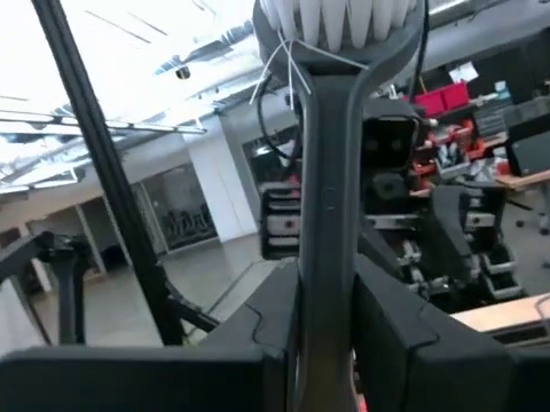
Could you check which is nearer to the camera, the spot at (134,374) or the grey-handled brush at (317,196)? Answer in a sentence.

In the comparison between the spot at (134,374) and the grey-handled brush at (317,196), the closer to the camera is the spot at (134,374).

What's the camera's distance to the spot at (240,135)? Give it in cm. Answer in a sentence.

In camera coordinates, the spot at (240,135) has a depth of 502.7 centimeters.

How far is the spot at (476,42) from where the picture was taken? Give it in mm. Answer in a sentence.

From where the picture was taken, the spot at (476,42) is about 4277 millimeters away.

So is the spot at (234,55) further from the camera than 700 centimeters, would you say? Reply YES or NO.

NO

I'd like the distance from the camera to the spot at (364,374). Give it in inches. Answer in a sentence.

The spot at (364,374) sits 3.2 inches from the camera.

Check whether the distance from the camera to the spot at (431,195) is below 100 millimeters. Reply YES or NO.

NO

